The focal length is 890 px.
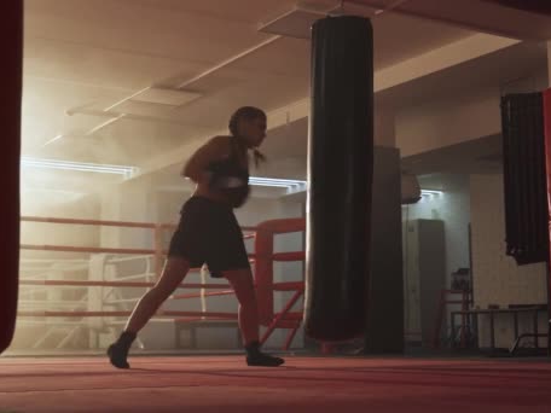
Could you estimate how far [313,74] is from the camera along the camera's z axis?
3.26 meters

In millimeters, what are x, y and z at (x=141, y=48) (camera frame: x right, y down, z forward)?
(-1039, -1227, 6897)

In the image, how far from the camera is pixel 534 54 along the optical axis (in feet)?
21.7

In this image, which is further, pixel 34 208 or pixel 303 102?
pixel 34 208

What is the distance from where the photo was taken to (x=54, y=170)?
11.9 metres

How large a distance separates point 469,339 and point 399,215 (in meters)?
3.89

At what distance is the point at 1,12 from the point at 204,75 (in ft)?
20.3

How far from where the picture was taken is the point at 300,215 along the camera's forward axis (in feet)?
42.7

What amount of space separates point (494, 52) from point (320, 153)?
3855 millimetres

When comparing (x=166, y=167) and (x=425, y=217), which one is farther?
(x=425, y=217)

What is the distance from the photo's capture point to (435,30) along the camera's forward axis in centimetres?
644

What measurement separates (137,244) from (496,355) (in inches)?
276

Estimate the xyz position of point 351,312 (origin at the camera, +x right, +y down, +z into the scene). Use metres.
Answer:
(0.24, 0.33, 2.78)

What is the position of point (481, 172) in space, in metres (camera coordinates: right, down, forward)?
(2.32, -0.39, 10.03)

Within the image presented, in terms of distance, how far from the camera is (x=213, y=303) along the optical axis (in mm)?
12726

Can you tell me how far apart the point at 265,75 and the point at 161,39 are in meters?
1.27

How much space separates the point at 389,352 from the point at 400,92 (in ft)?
7.15

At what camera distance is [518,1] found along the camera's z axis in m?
5.27

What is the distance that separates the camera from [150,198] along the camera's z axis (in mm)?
12390

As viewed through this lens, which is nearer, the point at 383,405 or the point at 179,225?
the point at 383,405

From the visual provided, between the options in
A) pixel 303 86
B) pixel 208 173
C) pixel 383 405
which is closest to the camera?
pixel 383 405

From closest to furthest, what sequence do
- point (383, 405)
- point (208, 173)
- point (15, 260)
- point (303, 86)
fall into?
point (15, 260)
point (383, 405)
point (208, 173)
point (303, 86)

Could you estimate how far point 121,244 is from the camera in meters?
12.1
